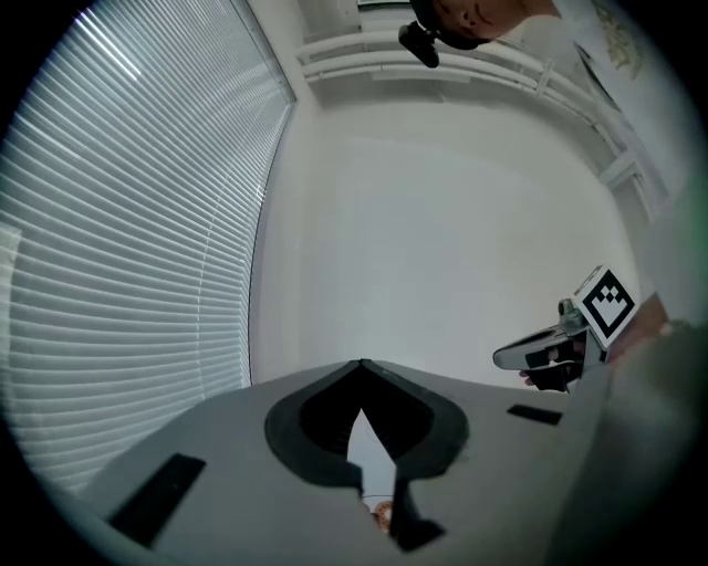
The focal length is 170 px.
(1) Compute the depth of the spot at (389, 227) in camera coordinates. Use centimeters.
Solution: 72.3 centimeters
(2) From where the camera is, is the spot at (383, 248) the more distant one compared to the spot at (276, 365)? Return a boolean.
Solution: true
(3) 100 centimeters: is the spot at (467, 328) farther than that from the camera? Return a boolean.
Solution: false
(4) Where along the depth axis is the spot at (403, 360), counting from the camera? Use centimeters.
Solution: 62.0 centimeters
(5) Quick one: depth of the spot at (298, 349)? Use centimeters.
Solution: 68.3 centimeters
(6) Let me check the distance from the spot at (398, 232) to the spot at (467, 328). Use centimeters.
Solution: 50.3 centimeters
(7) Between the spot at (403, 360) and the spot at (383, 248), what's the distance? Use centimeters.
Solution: 48.0 centimeters
